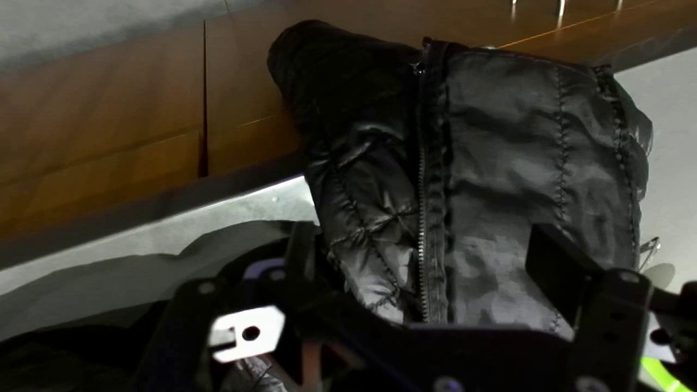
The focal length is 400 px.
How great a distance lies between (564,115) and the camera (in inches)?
11.09

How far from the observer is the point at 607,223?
10.57 inches

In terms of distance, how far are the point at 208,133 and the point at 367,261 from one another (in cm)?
25.8

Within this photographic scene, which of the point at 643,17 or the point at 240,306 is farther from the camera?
the point at 643,17

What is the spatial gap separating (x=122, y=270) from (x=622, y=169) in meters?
0.356

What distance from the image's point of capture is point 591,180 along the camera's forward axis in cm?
27.1

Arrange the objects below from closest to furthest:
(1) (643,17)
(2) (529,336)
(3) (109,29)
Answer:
(2) (529,336)
(1) (643,17)
(3) (109,29)

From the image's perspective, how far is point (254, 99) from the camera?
471 millimetres

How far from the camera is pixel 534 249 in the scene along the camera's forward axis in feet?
0.514

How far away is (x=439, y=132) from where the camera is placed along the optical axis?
268 mm

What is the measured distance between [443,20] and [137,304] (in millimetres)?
535

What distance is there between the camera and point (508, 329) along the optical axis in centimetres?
9.7

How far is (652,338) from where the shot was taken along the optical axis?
112 mm

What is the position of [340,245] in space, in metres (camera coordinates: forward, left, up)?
(0.248, 0.006, -0.031)

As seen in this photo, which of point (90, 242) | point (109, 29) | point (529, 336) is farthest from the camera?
point (109, 29)

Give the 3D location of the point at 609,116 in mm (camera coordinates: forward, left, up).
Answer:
(282, -184, 56)

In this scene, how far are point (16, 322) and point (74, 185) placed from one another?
132 mm

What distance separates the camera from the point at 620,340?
84 millimetres

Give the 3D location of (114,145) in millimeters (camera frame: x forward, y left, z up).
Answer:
(437, 257, 56)

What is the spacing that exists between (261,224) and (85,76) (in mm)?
645

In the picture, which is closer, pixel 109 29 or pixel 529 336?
pixel 529 336

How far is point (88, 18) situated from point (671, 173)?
116.9 cm

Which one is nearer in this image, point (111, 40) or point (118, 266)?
point (118, 266)
